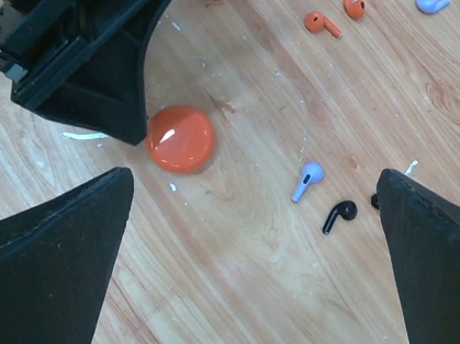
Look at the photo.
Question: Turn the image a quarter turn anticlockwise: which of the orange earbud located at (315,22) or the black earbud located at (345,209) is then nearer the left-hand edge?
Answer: The orange earbud

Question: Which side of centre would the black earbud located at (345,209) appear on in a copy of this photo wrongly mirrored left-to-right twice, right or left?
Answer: Right

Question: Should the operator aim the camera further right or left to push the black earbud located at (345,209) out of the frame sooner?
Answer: Left

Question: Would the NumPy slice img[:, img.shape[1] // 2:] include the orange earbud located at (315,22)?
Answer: Yes

